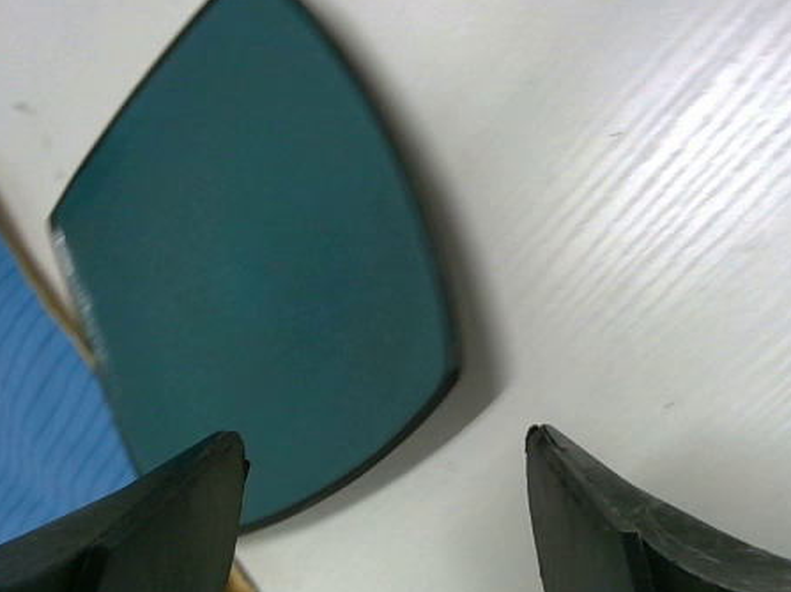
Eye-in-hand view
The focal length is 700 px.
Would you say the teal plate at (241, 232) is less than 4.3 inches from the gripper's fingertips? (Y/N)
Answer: N
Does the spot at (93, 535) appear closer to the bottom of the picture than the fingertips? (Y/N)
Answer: Y
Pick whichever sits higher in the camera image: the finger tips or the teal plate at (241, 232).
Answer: the teal plate at (241, 232)
